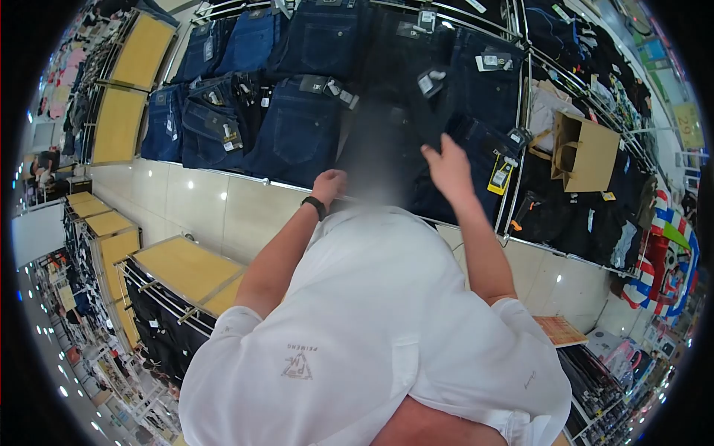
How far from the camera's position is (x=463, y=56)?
0.53 meters

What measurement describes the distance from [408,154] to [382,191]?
0.529 feet

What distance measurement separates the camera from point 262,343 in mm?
177

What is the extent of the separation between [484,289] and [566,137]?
2.194 feet

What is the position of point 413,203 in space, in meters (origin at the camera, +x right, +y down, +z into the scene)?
(0.171, -0.048, 0.802)

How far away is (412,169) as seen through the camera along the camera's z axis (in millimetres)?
747

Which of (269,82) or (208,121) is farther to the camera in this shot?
(269,82)

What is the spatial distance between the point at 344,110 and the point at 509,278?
26.32 inches

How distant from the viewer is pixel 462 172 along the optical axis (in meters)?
0.38

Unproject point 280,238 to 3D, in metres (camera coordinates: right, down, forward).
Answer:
(-0.170, 0.042, 0.438)

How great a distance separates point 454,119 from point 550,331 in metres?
1.70

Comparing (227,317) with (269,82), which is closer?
(227,317)

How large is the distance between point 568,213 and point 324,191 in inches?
36.33

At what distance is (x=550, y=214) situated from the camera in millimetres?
651

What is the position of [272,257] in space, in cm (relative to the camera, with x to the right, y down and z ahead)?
(-17.6, 7.6, 40.7)

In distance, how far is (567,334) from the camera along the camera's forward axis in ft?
3.52

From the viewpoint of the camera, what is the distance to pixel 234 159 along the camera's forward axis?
2.207ft

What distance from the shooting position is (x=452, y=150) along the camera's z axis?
38.4 centimetres

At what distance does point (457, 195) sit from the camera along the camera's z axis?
378mm

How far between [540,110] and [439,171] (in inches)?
22.56

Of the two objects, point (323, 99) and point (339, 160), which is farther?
point (339, 160)
